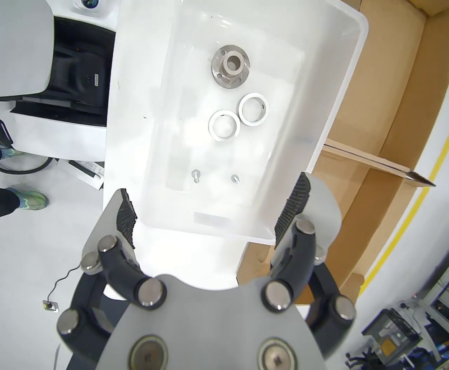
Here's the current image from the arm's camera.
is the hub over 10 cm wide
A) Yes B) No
B
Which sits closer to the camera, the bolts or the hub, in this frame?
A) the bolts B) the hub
B
